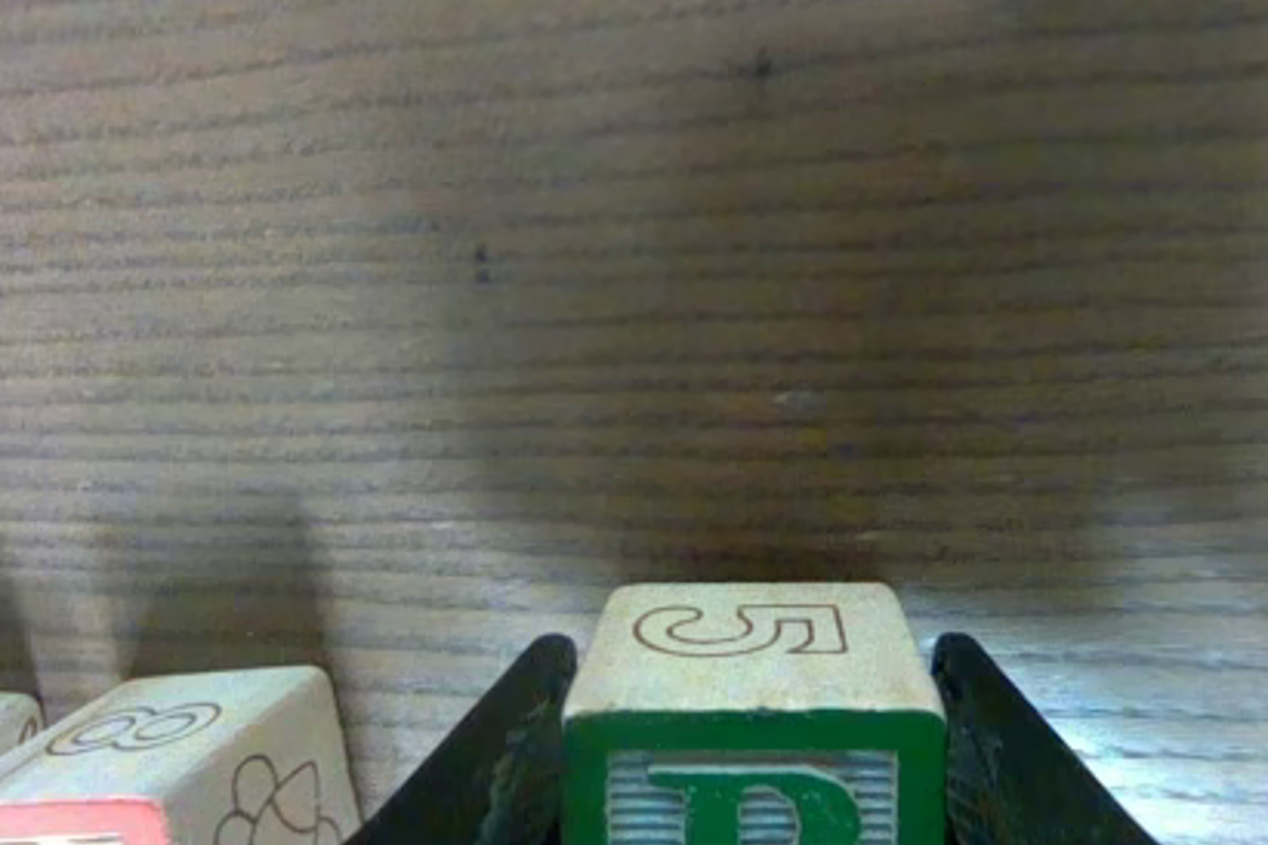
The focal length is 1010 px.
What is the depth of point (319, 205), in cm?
11.7
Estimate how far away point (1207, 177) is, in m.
0.102
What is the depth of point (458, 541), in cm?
11.9
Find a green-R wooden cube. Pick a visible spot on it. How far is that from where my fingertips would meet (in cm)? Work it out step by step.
Where the fingertips would meet: at (725, 698), depth ≈ 9.5 cm
Green-R wooden cube: at (751, 710), depth ≈ 7.5 cm
Ahead = object depth − fingertip depth = 7.5 − 9.5 = -2.0 cm
Right of the fingertips ≈ 0.2 cm
Down from the fingertips ≈ -0.6 cm
Distance = √(ahead² + right² + down²) = √((-2.0)² + 0.2² + (-0.6)²) = 2.1 cm
